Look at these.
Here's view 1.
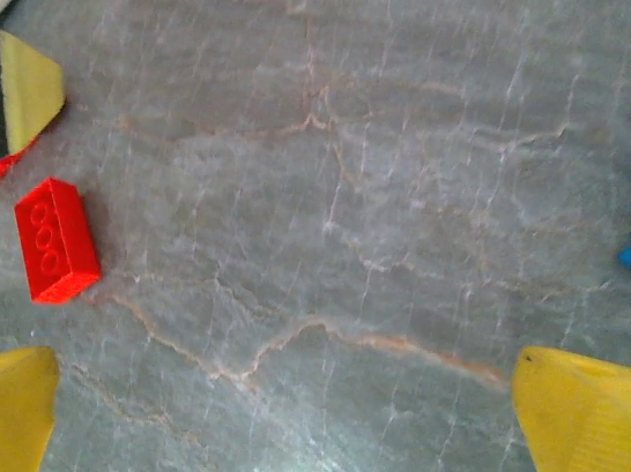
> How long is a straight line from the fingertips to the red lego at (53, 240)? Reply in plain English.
The gap is 195 mm.
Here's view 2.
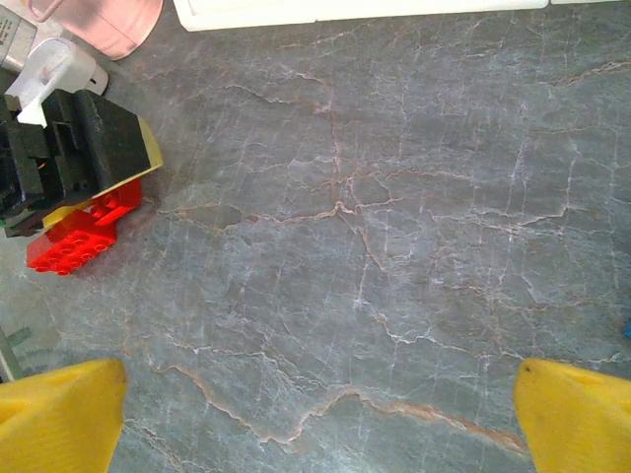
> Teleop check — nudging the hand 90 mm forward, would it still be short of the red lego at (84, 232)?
Yes.
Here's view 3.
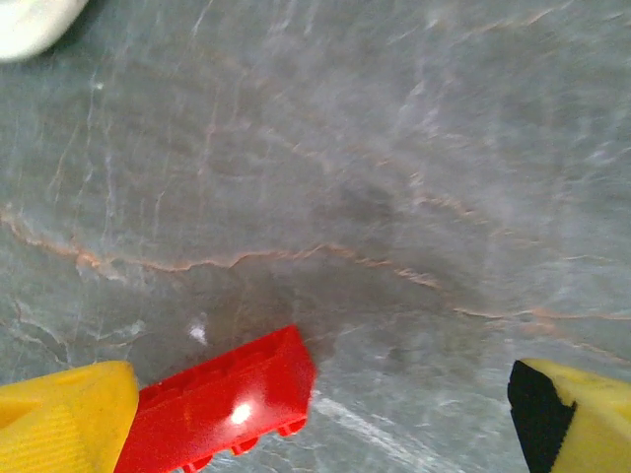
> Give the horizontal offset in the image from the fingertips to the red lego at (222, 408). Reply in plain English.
Maybe 27 mm left.
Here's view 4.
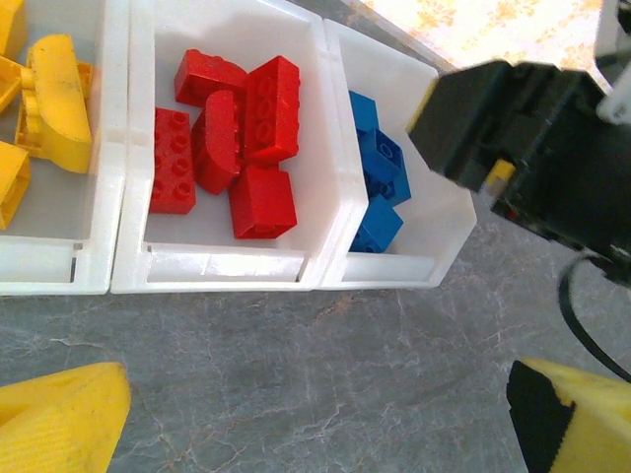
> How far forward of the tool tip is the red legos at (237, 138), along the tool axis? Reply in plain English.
Estimated 186 mm.
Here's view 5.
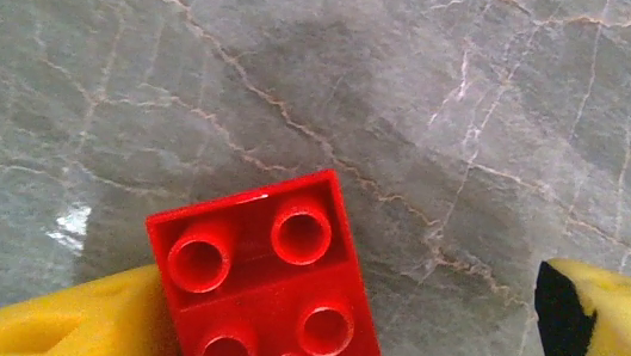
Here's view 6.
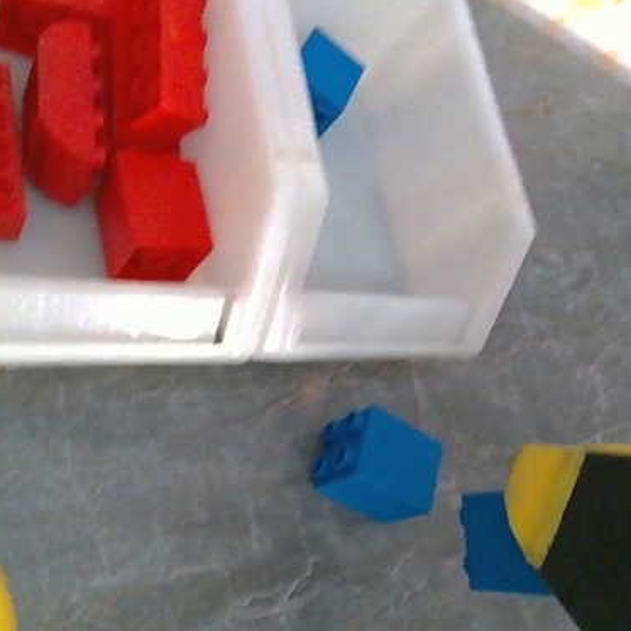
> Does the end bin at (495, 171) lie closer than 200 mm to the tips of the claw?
No.
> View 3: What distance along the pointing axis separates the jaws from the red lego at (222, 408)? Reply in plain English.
Something like 8 mm.
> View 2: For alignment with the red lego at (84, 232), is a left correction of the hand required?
Yes.
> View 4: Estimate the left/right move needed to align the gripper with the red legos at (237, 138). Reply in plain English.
Maybe 52 mm left.
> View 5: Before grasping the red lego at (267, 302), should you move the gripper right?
No.
